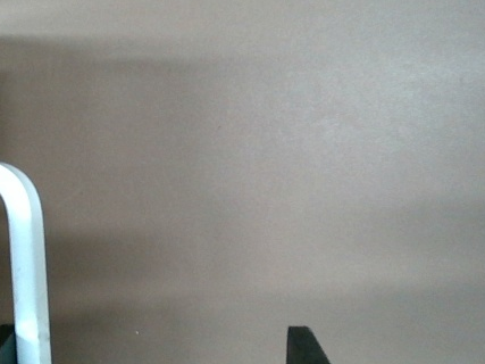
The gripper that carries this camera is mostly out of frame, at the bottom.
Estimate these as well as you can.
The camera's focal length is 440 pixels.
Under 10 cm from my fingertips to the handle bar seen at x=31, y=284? yes
